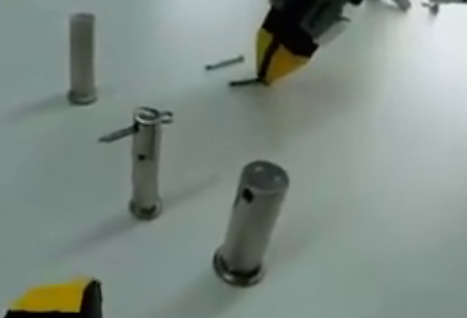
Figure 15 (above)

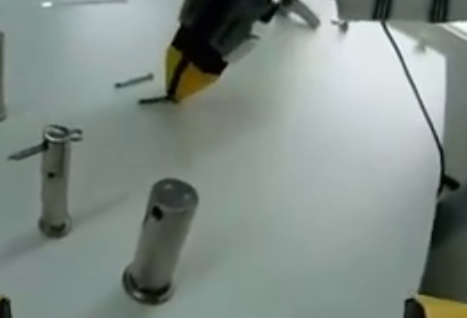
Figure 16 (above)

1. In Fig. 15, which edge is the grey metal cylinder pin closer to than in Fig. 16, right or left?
Right
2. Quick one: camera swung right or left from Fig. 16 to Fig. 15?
Left
